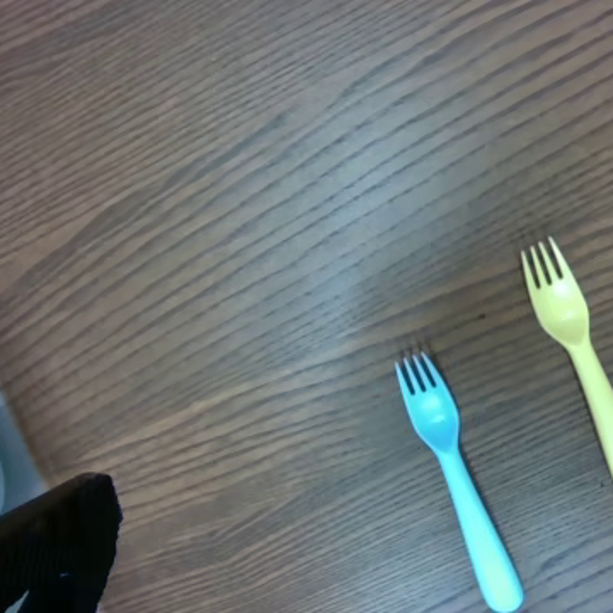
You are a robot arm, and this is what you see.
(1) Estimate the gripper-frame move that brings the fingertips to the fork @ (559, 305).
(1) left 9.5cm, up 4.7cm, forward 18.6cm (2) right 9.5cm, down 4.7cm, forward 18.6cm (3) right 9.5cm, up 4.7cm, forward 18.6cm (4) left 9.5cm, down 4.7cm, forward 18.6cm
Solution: 2
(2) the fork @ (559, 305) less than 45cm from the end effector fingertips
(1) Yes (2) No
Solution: 1
